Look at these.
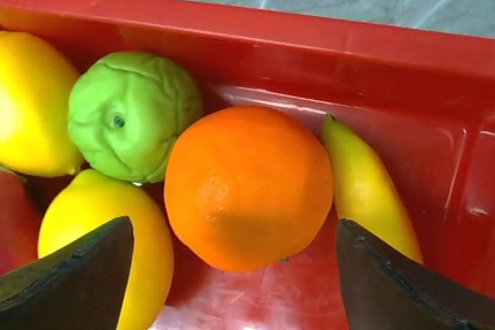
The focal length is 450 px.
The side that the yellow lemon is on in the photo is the left.
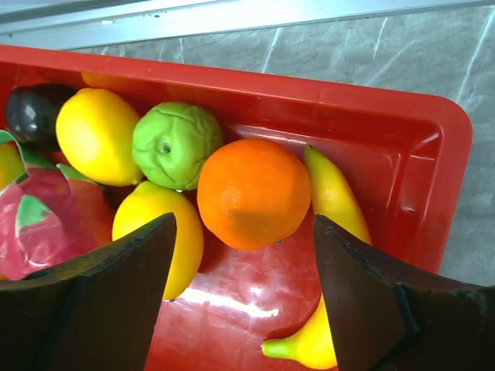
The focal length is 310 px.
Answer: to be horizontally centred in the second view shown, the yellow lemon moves right.
